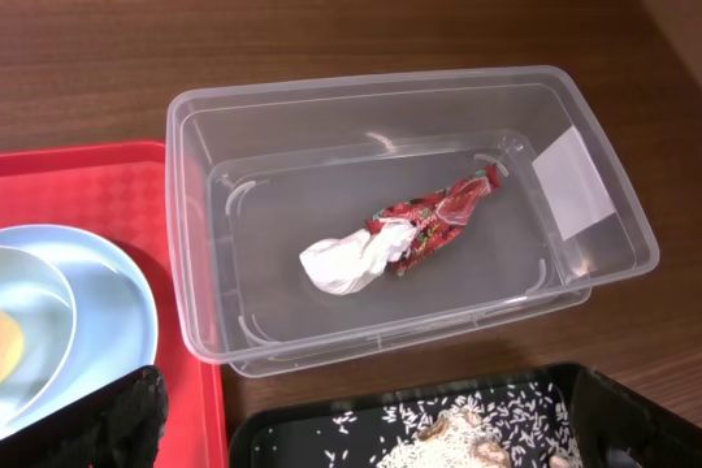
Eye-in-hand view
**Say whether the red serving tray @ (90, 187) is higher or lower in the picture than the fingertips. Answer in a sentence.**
In the picture, the red serving tray @ (90, 187) appears higher than the fingertips.

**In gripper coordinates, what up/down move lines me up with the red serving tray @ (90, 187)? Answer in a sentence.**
Shift 0.040 meters down.

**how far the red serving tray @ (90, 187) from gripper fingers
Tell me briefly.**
0.353 meters in a straight line.

